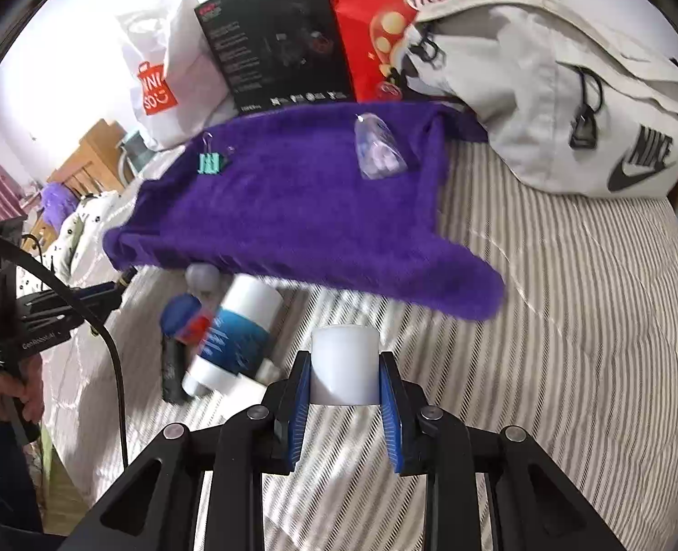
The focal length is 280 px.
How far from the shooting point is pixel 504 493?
0.140ft

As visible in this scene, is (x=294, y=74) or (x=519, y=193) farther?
(x=294, y=74)

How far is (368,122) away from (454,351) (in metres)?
0.215

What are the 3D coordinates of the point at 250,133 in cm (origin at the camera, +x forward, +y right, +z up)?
(32.3, -11.7, 18.9)

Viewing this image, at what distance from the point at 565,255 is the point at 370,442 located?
194mm

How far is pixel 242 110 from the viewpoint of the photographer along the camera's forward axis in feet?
1.327

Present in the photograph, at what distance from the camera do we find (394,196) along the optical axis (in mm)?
220

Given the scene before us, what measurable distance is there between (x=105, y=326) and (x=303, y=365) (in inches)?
11.49

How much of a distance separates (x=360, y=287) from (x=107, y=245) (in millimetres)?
305

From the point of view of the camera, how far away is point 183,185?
12.40 inches

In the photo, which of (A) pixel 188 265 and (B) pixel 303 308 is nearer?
(B) pixel 303 308

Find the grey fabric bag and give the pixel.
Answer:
(648,156)

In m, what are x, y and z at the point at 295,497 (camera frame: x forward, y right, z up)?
(0.123, -0.026, -0.128)

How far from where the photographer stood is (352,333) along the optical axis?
106 millimetres

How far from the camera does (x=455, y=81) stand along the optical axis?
0.176m

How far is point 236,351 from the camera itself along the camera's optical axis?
15.4 centimetres

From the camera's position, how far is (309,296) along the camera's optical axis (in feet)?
0.638

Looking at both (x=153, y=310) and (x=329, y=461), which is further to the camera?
(x=153, y=310)
